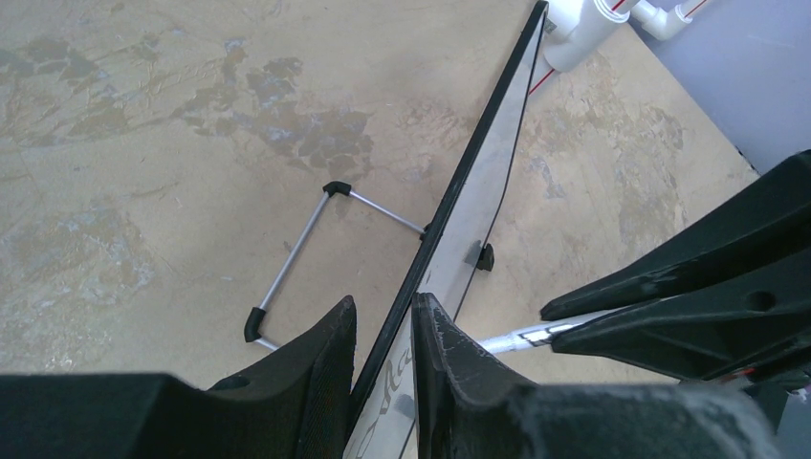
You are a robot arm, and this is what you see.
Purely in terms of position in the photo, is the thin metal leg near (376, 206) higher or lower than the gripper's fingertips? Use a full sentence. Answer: In the photo, the thin metal leg near (376, 206) appears higher than the gripper's fingertips.
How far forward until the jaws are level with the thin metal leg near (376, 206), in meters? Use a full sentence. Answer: The fingertips would draw level with the thin metal leg near (376, 206) after a forward move of 0.19 m.
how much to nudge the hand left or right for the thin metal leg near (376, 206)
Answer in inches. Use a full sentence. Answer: To line the gripper up with the thin metal leg near (376, 206), it needs to move 1 in to the left.
